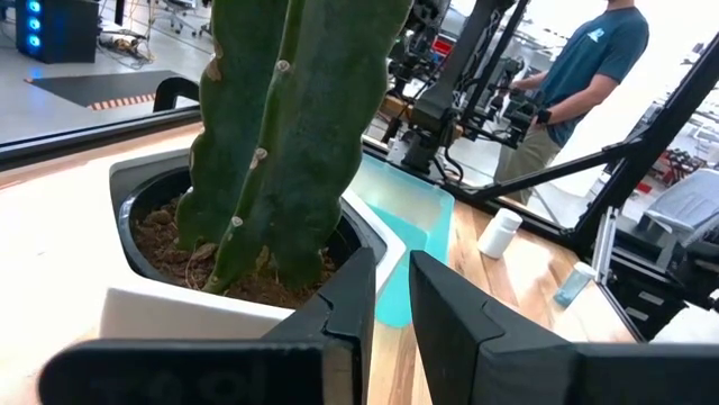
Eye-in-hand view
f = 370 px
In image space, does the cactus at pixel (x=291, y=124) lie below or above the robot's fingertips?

above

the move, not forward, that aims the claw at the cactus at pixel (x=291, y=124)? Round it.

4 centimeters to the left, 4 centimeters up

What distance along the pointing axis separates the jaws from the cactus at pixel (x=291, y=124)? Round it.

4 centimeters

